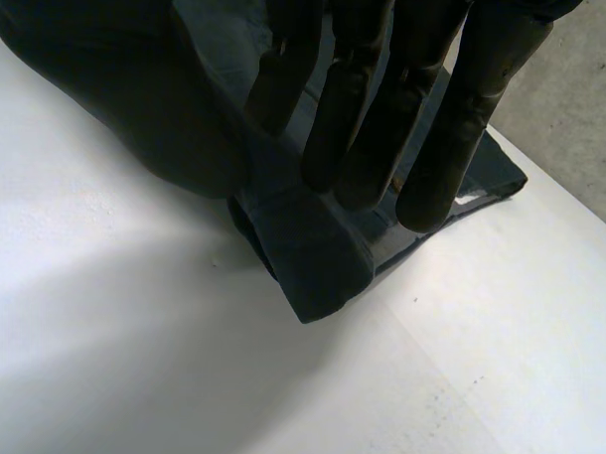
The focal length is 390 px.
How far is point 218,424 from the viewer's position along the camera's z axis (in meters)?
0.133

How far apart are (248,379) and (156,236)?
0.076 meters

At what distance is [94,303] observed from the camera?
0.144 meters

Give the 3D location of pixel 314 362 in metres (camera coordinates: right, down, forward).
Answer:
(0.005, 0.057, 0.166)

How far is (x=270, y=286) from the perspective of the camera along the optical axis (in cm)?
18.4

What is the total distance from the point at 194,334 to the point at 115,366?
2.9 cm

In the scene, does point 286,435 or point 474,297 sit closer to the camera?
point 286,435

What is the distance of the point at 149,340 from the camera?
143 mm

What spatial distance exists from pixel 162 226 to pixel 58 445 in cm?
9.5

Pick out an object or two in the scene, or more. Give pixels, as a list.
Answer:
- shorts [310, 255]

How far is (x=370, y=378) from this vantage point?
172 millimetres

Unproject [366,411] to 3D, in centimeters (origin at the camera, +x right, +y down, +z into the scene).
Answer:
(2.6, 7.5, 15.9)

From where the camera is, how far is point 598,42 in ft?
1.787

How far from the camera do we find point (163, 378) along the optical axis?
5.35 inches

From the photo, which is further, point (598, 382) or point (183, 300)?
point (598, 382)

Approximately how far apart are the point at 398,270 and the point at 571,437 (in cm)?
12.1

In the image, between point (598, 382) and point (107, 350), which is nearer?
point (107, 350)

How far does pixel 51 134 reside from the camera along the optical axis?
7.60 inches
